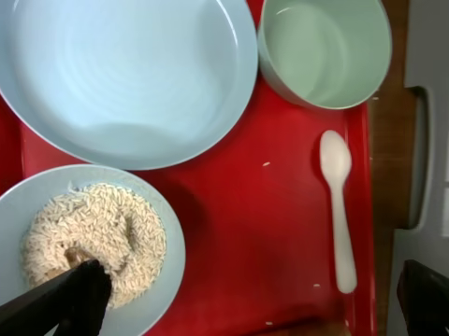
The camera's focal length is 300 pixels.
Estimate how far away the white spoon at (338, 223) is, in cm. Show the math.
True span ≈ 15.5 cm
Endpoints: (334, 131), (342, 292)
Span in pixels = √((342 − 334)² + (292 − 131)²) = 161 px
Depth = focal length × true span / span in pixels = 300 × 15.5 / 161 = 28.9 cm
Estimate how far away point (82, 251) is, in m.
0.206
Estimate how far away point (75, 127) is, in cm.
21.8
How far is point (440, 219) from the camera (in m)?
0.278
